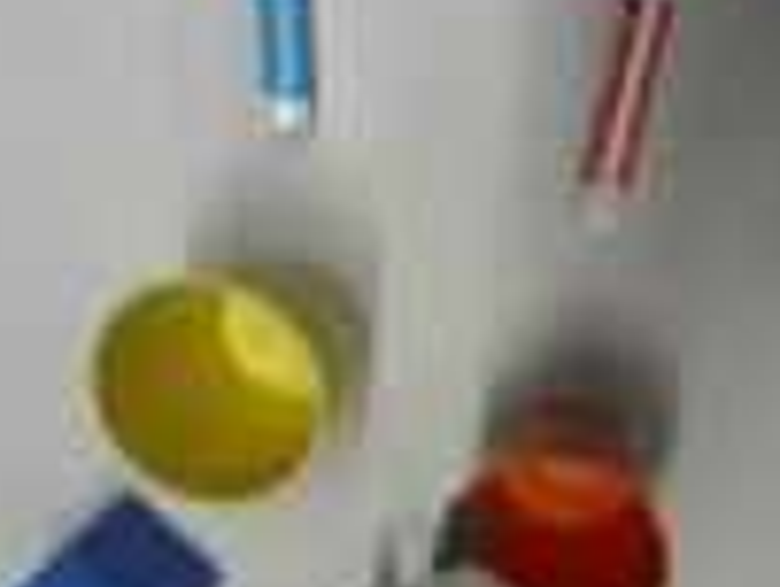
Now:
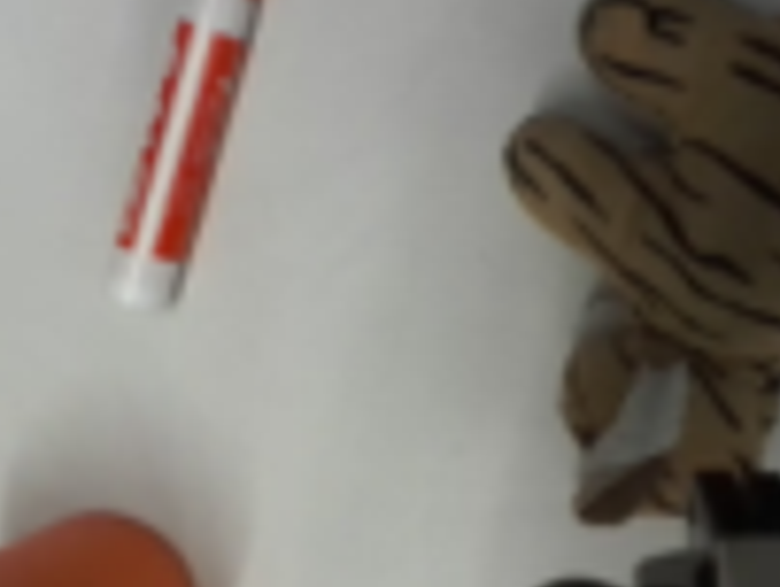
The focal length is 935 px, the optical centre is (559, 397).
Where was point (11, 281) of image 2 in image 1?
[482, 225]
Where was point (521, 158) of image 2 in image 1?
out of view
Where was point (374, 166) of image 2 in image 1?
[778, 90]
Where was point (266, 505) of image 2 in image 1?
[693, 381]
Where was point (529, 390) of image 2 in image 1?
out of view
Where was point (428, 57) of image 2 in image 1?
out of view
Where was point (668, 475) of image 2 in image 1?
out of view
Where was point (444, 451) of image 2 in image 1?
out of view
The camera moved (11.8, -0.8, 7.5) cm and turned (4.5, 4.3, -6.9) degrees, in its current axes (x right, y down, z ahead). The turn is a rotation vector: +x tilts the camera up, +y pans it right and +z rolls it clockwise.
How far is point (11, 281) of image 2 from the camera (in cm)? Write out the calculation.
Same point in image 1: (482, 225)
Lens distortion: small
Without the rotation = (482, 225) rotated by (-4.5, -4.3, 6.9) degrees = (429, 287)
Parallax in x = 429 - 11 = 418 px
Pixels from centre = 429 - 559 = -130 px
Depth = (focal length × move right - pixels from centre × move ahead) / parallax = (935 × 11.8 - (-130) × 7.5) / 418 = (11033 - (-975)) / 418 = 12008 / 418 = 28.7 cm
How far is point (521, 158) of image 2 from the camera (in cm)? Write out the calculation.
Same point in image 1: out of view, so can't triangulate
Depth ≈ 23.1 cm
